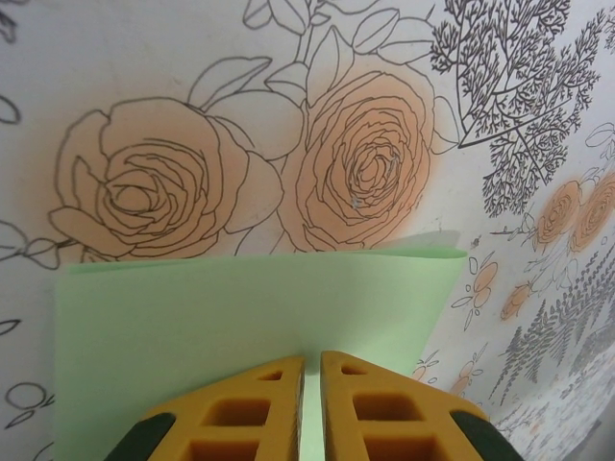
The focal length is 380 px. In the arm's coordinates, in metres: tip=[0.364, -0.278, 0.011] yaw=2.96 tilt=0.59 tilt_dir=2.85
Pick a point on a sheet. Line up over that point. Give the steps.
Sheet: pixel (240, 307)
Spot straight below the gripper: (307, 367)
Gap right in the image: about -0.016 m
Gap up in the image: about 0.028 m
Image right, in the arm's axes = (cos(yaw), sin(yaw)) = (cos(2.96), sin(2.96)) = (-0.984, 0.181)
Image up, in the arm's axes = (-sin(yaw), cos(yaw)) = (-0.181, -0.984)
Move = gap right * image right + gap up * image up = -0.016 * (-0.984, 0.181) + 0.028 * (-0.181, -0.984) = (0.011, -0.030) m
Goal = tip + move = (0.364, -0.278) + (0.011, -0.030) = (0.375, -0.308) m
Distance to move = sqrt(0.011^2 + (-0.030)^2) = 0.032 m
Lined up already (within 0.02 m)? 0.032 >= 0.02, so no
